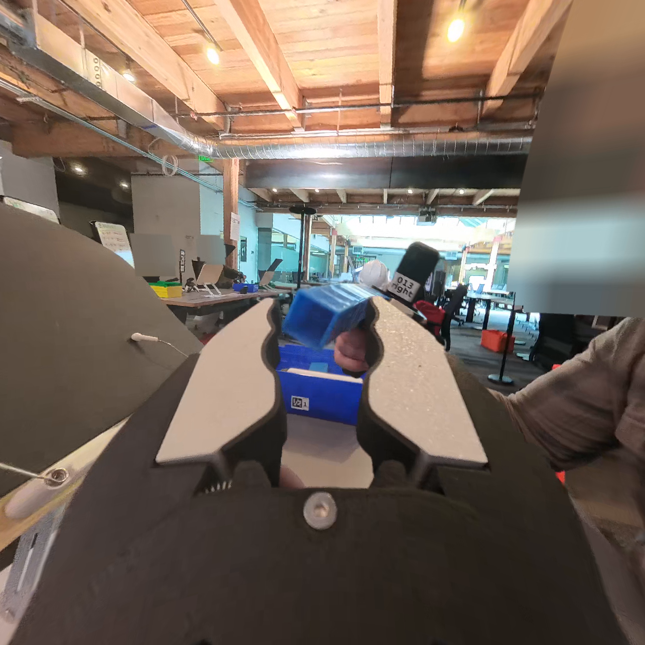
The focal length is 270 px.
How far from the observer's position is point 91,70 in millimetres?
2535

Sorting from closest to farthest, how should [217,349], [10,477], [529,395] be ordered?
1. [217,349]
2. [10,477]
3. [529,395]

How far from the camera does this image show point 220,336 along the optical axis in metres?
0.099

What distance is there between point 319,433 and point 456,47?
4.145m

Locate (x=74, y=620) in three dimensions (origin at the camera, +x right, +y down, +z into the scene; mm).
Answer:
(-35, 42, 38)

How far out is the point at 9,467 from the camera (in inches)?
6.29

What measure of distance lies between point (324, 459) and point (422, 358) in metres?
0.445

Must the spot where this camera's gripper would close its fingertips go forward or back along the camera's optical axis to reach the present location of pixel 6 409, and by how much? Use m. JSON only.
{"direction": "forward", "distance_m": 0.047}

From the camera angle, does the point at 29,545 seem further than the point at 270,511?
Yes

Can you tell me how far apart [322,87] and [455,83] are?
1679mm

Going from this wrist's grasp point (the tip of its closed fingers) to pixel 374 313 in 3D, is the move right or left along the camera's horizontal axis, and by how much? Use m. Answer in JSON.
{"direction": "right", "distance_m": 0.021}

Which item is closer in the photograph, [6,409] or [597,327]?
[6,409]

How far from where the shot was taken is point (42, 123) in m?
4.724

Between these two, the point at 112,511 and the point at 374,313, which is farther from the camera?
the point at 374,313

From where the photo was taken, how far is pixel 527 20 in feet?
7.636

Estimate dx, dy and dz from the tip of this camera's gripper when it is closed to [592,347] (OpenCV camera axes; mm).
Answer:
(384, 46, 244)

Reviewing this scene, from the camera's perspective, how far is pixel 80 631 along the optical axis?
37 millimetres

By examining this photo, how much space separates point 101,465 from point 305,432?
520mm

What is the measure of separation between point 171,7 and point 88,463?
418.9 centimetres

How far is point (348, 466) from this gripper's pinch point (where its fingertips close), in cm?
40.5

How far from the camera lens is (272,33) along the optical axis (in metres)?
2.820

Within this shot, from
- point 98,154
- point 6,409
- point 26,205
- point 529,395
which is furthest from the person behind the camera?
point 98,154

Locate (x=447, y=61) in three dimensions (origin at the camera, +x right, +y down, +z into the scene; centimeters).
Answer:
(140.9, -294.1, 304.7)

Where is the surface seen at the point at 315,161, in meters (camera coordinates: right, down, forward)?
(-0.117, -2.601, 4.370)

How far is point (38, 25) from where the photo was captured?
2.142 m

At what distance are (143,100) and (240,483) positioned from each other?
14.602ft

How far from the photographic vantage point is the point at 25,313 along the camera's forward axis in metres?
0.249
